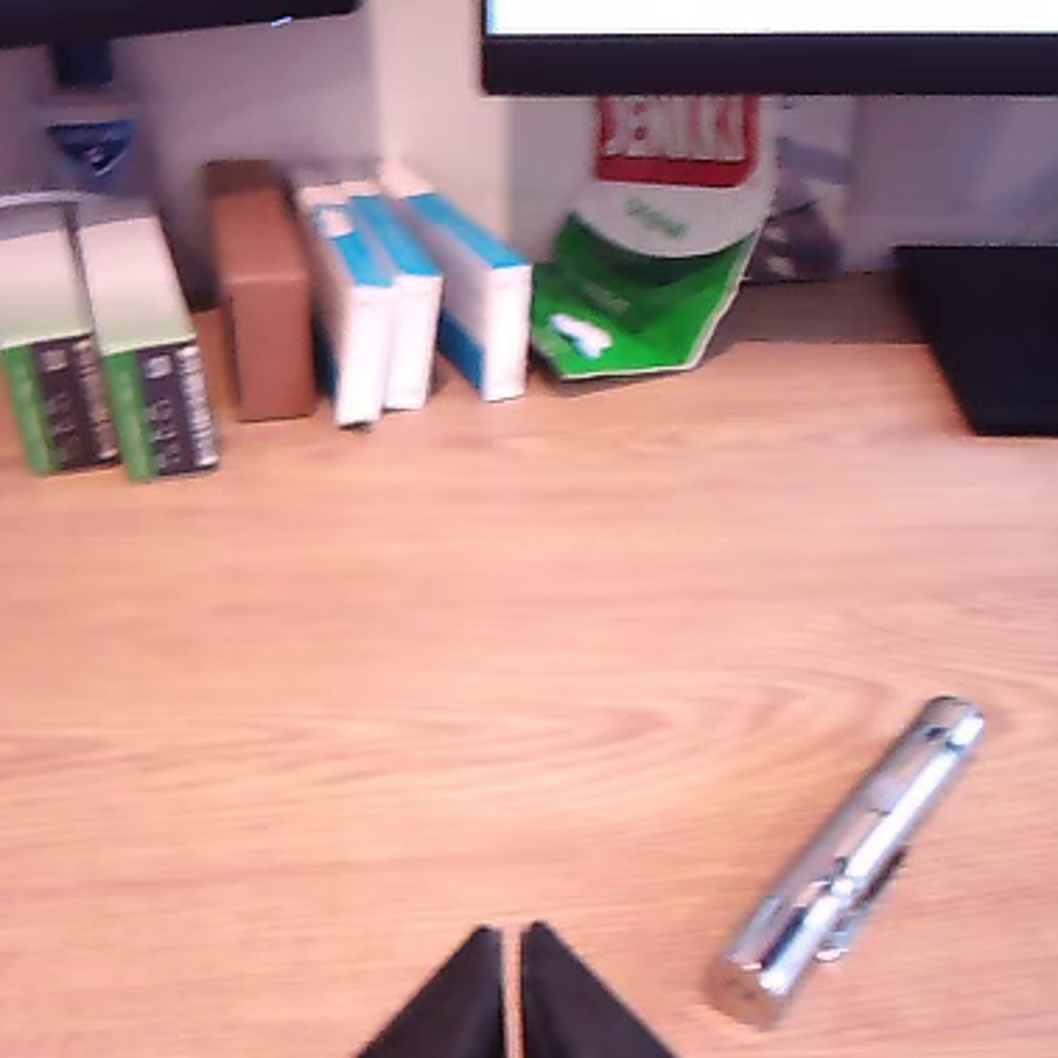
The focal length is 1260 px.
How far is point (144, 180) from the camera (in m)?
0.564
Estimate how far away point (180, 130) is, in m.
0.567
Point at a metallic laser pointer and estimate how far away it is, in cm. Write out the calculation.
Pixel: (855, 860)
Endpoints: (818, 833), (885, 883)
Apparent span = sqrt((885 - 818)**2 + (883 - 833)**2) = 84 px
Real span ~ 1.8 cm
Distance = focal length * real span / apparent span = 1260 * 1.8 / 84 = 27.0 cm
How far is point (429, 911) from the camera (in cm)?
28.8
